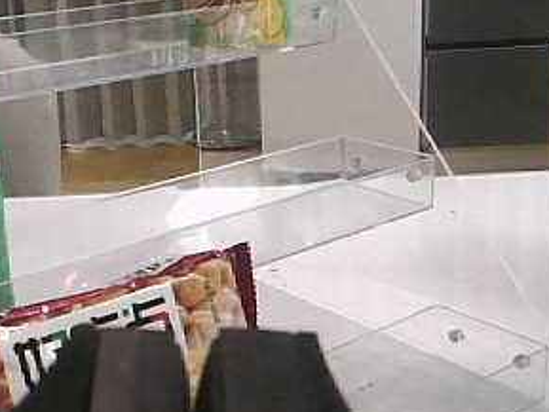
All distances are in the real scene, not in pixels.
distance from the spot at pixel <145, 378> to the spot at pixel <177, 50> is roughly 42.1 cm
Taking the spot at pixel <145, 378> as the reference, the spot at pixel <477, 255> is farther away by 64.6 cm.
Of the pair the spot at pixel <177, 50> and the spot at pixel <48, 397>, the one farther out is the spot at pixel <177, 50>.
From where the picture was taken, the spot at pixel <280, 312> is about 66.4 cm away.
